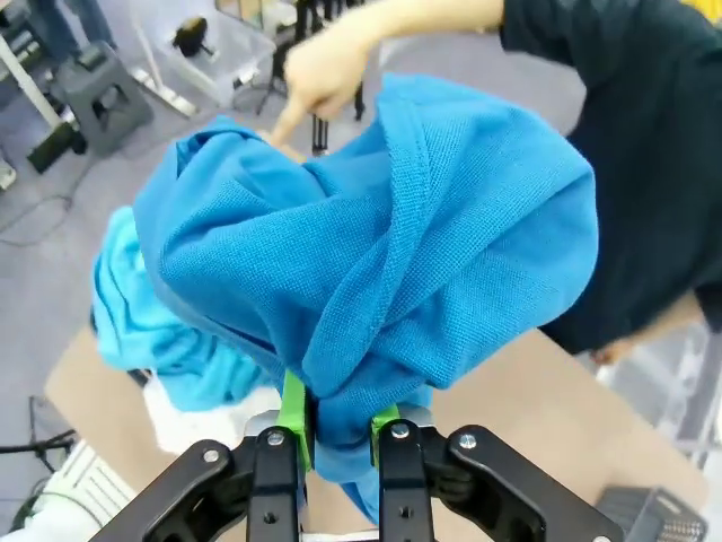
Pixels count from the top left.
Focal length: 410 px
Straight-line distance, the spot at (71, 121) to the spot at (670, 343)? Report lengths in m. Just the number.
3.18
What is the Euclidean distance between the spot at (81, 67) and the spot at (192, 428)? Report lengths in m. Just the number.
1.66
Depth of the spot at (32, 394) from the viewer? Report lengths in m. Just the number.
1.24
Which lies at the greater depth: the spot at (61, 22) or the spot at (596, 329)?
spot at (61, 22)
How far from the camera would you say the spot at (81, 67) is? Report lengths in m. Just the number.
1.24
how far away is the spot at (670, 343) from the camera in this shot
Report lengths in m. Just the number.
1.59
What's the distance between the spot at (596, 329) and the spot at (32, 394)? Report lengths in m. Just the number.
1.93
